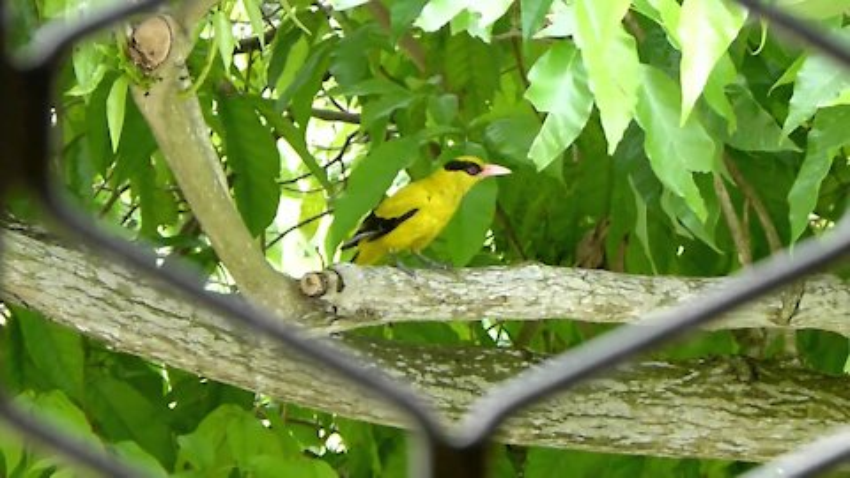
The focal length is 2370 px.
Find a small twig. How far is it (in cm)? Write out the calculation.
Pixel: (755, 204)
Endpoints: (725, 154), (780, 250)
Span in pixels = √((780 − 725)² + (250 − 154)²) = 111 px
True span ≈ 15.2 cm
Distance = focal length × true span ÷ span in pixels = 2370 × 15.2 ÷ 111 = 324.5 cm
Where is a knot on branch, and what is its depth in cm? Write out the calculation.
Pixel: (151, 43)
Endpoints: (140, 68), (162, 16)
Span in pixels = √((162 − 140)² + (68 − 16)²) = 56 px
True span ≈ 5.8 cm
Distance = focal length × true span ÷ span in pixels = 2370 × 5.8 ÷ 56 = 245.5 cm
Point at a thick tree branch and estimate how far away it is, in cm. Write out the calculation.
Pixel: (204, 167)
Endpoints: (144, 25), (282, 316)
Span in pixels = √((282 − 144)² + (316 − 25)²) = 322 px
True span ≈ 38.3 cm
Distance = focal length × true span ÷ span in pixels = 2370 × 38.3 ÷ 322 = 281.9 cm
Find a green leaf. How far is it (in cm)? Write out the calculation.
Pixel: (673, 140)
Endpoints: (645, 66), (703, 218)
Span in pixels = √((703 − 645)² + (218 − 66)²) = 163 px
True span ≈ 17.3 cm
Distance = focal length × true span ÷ span in pixels = 2370 × 17.3 ÷ 163 = 251.5 cm
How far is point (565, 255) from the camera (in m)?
3.632
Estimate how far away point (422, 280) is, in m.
2.998
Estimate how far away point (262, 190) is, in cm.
338.9
